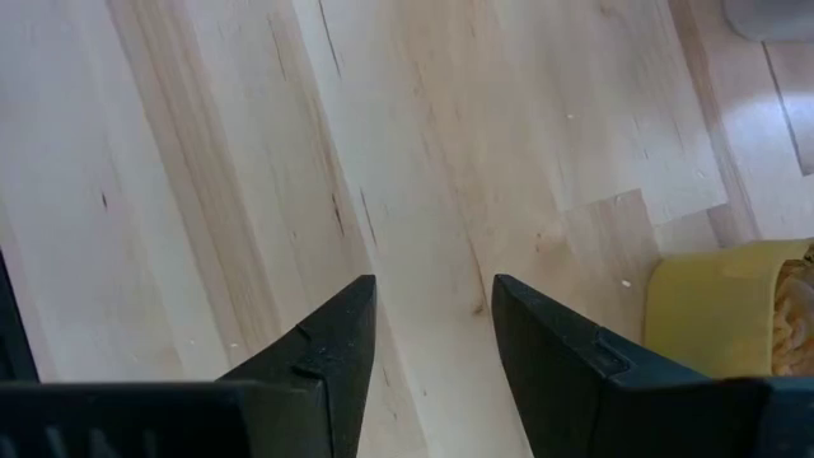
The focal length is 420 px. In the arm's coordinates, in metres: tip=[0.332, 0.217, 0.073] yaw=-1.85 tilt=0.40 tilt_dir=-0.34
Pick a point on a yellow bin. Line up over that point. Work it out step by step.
Yellow bin: at (710, 290)
Spot straight below the gripper: (425, 276)
Error right in the image ≈ 0.101 m
Error up in the image ≈ -0.002 m
Image right, in the arm's axes = (cos(yaw), sin(yaw)) = (cos(-1.85), sin(-1.85)) = (-0.276, -0.961)
Image up, in the arm's axes = (-sin(yaw), cos(yaw)) = (0.961, -0.276)
Move = error right * image right + error up * image up = 0.101 * (-0.276, -0.961) + (-0.002) * (0.961, -0.276) = (-0.030, -0.097) m
Target = tip + move = (0.332, 0.217) + (-0.030, -0.097) = (0.302, 0.120) m
Distance to move = sqrt((-0.030)^2 + (-0.097)^2) = 0.102 m
Lined up to begin with (within 0.02 m)? 0.102 >= 0.02, so no
